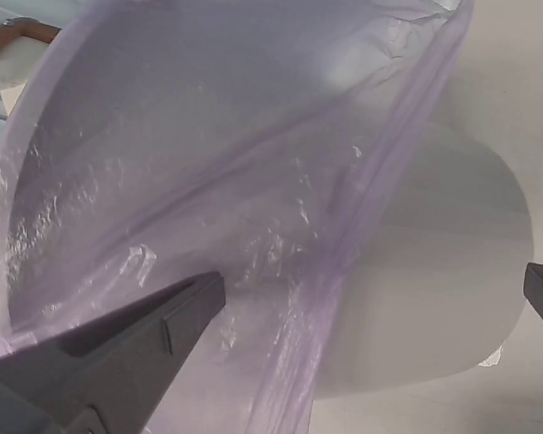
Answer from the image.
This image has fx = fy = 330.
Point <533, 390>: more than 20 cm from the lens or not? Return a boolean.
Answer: true
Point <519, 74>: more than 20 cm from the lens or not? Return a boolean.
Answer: true
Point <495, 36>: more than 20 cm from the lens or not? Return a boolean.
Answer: true
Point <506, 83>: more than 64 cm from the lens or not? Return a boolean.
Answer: false
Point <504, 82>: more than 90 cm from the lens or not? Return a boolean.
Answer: false
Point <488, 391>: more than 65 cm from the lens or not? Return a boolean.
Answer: false
